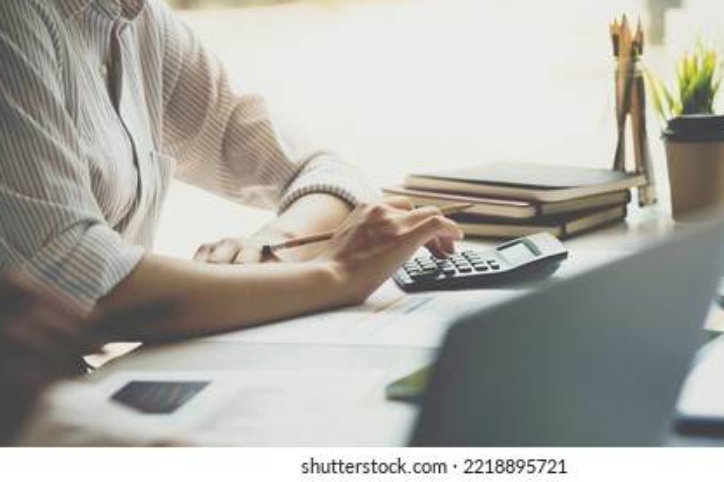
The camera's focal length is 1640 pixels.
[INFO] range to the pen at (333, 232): 1.41 metres.
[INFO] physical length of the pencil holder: 0.19 metres.
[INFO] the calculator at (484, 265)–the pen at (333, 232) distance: 0.14 metres.
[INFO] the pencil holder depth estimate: 1.66 metres.
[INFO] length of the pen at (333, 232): 0.18 metres.
